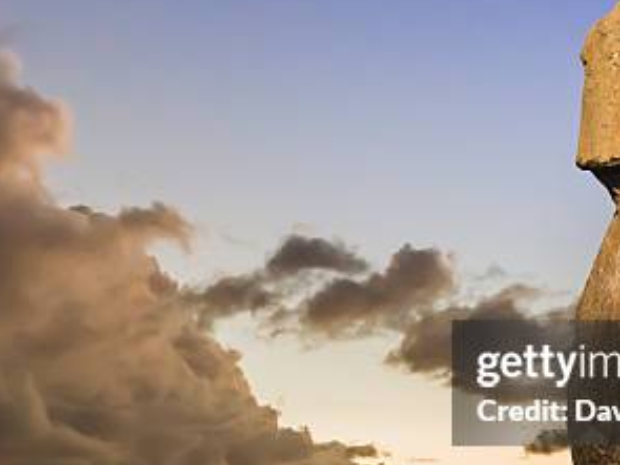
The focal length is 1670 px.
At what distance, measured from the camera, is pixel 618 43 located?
40.5 feet

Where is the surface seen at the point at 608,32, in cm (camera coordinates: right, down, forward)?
(223, -149, 1245)

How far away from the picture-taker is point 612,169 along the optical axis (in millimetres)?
12302

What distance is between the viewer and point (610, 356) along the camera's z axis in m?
12.2

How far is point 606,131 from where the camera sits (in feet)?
40.3

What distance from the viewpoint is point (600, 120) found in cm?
1238

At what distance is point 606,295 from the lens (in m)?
12.3

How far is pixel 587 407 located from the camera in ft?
40.4

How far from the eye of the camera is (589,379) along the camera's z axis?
1234 cm

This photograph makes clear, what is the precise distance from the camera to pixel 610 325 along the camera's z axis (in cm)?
1220
